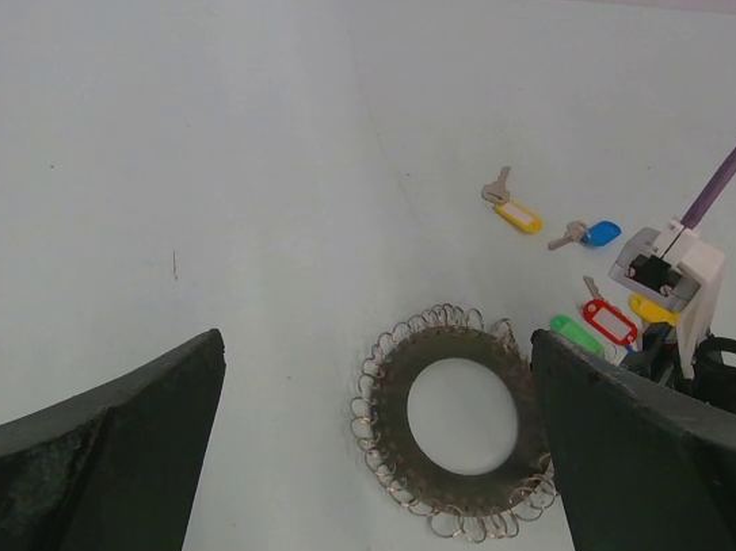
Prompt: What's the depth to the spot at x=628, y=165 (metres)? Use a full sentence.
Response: The distance from the camera to the spot at x=628, y=165 is 0.554 m.

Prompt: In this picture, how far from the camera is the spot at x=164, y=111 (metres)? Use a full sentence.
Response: The spot at x=164, y=111 sits 0.466 m from the camera.

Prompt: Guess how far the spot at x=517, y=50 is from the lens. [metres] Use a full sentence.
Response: The depth of the spot at x=517, y=50 is 0.615 m.

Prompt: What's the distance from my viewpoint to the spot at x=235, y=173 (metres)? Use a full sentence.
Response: The picture puts the spot at x=235, y=173 at a depth of 0.448 m.

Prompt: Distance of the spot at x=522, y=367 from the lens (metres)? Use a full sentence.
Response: The z-distance from the camera to the spot at x=522, y=367 is 0.407 m.

